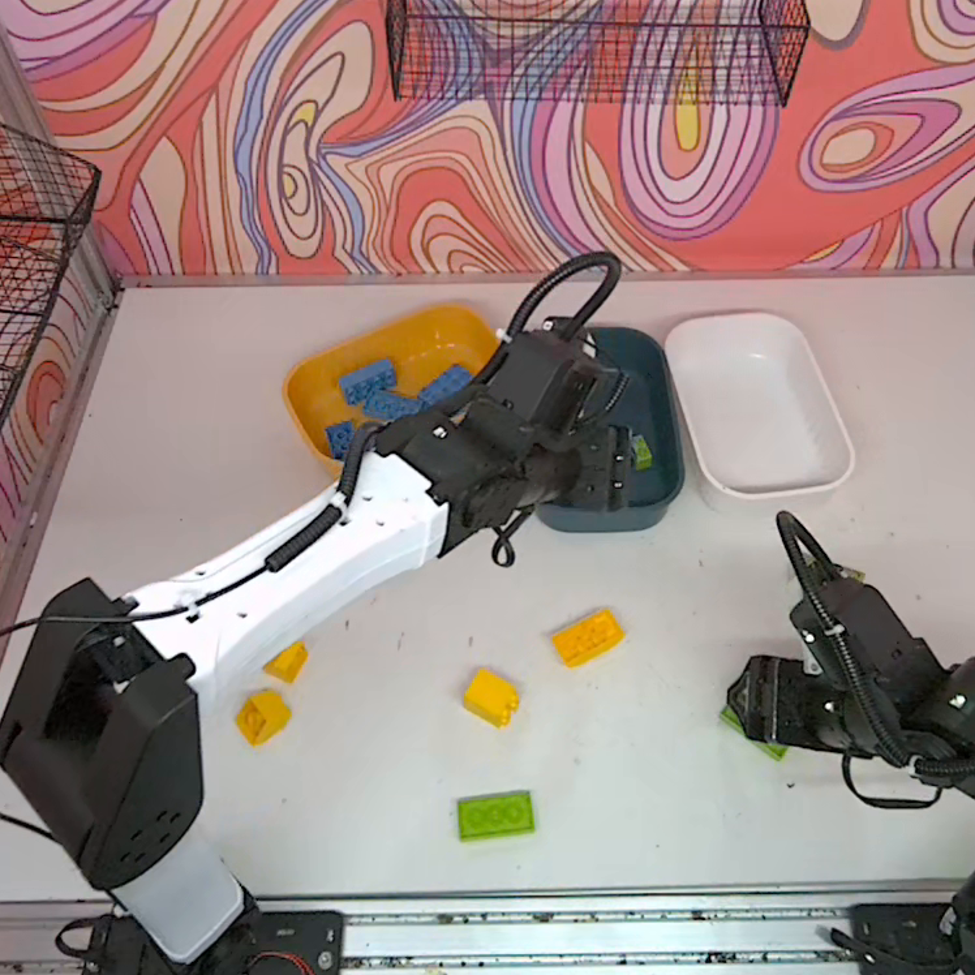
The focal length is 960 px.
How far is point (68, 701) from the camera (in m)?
0.474
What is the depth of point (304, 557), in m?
0.506
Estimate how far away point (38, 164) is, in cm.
87.4
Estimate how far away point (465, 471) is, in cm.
57.6
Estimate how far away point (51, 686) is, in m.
0.453
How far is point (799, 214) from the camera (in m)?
1.219
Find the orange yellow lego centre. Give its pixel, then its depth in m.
(578, 643), 0.916 m
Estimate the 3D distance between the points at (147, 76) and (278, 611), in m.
0.786
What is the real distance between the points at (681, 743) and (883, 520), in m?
0.352
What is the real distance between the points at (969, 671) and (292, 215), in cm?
92.0
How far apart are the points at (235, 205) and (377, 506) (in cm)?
76.4
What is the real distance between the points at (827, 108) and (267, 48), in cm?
64.0
